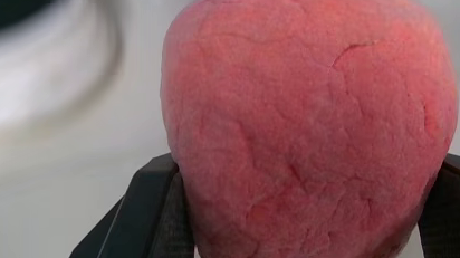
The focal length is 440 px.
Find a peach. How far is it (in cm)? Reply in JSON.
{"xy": [309, 134], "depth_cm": 7.2}
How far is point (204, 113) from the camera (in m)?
0.074
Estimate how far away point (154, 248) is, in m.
0.065
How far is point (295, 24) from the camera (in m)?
0.074
